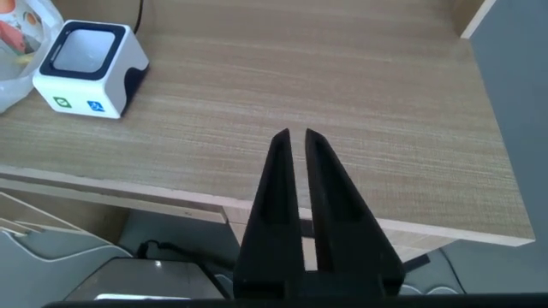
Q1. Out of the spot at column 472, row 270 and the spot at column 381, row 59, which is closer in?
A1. the spot at column 381, row 59

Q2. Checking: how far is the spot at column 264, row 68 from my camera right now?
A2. 0.432 metres

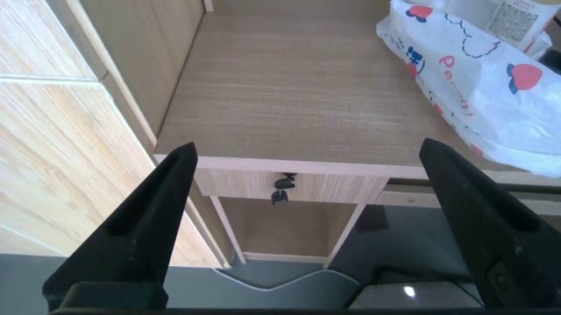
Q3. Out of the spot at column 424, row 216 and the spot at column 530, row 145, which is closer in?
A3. the spot at column 530, row 145

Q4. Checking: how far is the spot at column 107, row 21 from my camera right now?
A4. 0.258 metres

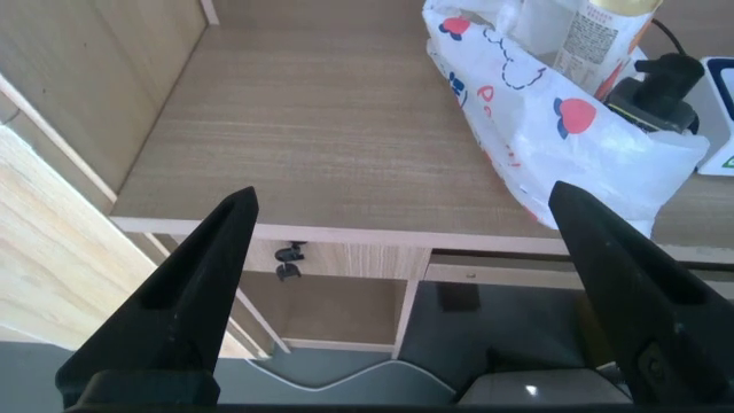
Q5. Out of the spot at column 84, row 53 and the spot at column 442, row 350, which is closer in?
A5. the spot at column 84, row 53

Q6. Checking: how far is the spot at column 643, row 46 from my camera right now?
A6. 0.524 metres

